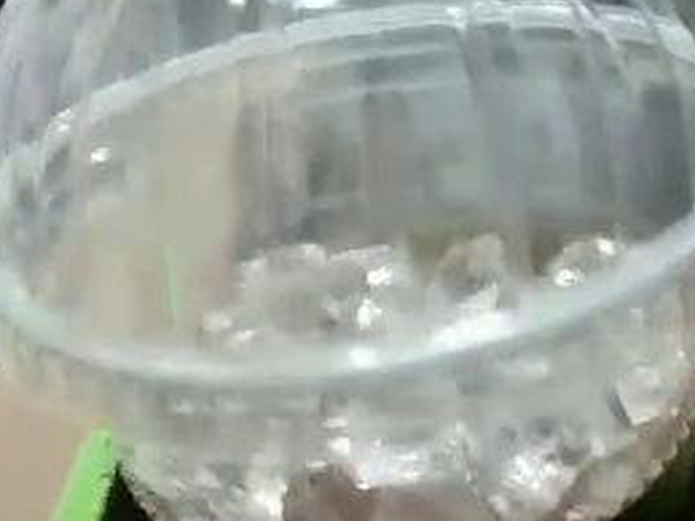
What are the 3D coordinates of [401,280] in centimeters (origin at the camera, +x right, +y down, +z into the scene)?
(0.4, 0.2, 8.2)

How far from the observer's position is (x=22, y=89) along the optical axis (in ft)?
0.293

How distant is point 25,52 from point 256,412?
0.131 feet

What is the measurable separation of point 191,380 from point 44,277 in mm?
18

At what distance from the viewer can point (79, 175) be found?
0.086 metres

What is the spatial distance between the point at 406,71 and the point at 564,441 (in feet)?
0.131

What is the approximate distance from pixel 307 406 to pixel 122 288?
0.019m

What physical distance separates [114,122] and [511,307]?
0.038m

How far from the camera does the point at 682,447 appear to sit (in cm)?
11.1

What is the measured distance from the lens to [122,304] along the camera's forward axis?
8.4 cm

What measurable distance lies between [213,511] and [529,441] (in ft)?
0.112

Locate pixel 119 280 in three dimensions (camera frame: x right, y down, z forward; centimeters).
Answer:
(-2.0, 0.2, 8.4)

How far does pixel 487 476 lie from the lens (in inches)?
3.60

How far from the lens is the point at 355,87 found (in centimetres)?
7.6

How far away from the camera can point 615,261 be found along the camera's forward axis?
0.081m

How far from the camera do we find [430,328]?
8.1cm

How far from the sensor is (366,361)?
0.263ft

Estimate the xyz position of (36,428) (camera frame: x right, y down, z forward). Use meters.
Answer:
(-0.108, 0.059, 0.323)
